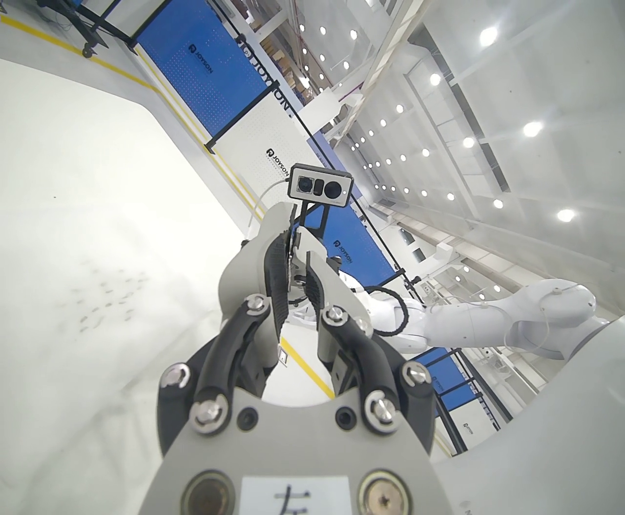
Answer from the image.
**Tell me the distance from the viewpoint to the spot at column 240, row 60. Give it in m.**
Around 2.57 m.

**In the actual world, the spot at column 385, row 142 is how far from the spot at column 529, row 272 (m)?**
Estimated: 4.91 m.

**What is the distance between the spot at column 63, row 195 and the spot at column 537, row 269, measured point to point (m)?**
Looks like 7.26 m.

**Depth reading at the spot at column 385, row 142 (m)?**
It's about 6.69 m away.

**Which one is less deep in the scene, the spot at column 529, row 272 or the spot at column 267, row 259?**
The spot at column 267, row 259 is closest.

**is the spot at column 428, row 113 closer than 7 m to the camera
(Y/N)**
Y

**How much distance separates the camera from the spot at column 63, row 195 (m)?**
Roughly 0.26 m.

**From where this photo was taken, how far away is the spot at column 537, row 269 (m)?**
Depth: 4.94 m.

